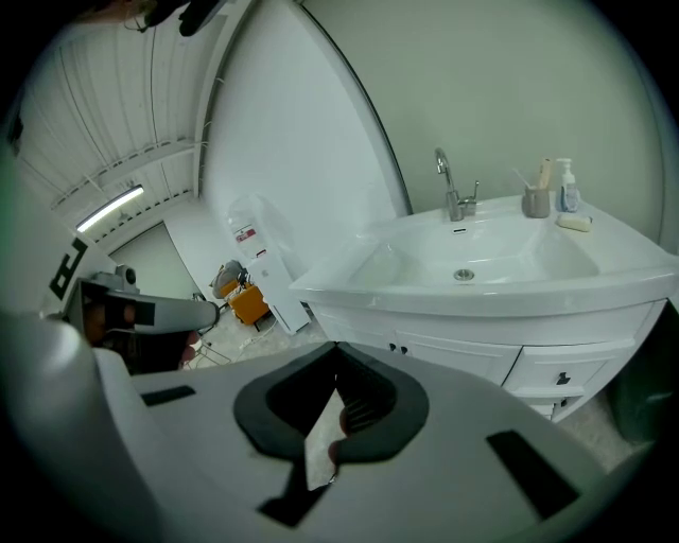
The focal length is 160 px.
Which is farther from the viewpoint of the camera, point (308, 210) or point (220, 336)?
point (220, 336)

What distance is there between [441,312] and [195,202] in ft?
14.821

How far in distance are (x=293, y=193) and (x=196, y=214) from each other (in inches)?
135.03

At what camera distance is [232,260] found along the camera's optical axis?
3.170 m

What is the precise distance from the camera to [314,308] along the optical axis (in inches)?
23.33

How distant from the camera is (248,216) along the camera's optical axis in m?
1.336

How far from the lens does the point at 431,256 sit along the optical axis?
1.813 ft

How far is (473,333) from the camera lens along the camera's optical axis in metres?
0.245

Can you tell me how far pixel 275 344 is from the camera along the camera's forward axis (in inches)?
60.74

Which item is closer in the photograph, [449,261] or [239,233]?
[449,261]

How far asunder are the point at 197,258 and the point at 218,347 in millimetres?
2203

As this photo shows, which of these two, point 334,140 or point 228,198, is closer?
point 334,140

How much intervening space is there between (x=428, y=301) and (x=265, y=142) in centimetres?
136.3

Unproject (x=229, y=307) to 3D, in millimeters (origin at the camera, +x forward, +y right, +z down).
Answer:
(3183, -2486, 901)

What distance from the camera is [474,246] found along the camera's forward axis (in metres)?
0.449

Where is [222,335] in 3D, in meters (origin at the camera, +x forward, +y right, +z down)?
(2.105, -1.853, 1.085)

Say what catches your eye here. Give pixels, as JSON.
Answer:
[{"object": "drawer", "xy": [562, 371]}]

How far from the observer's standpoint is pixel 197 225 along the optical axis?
111.61 inches
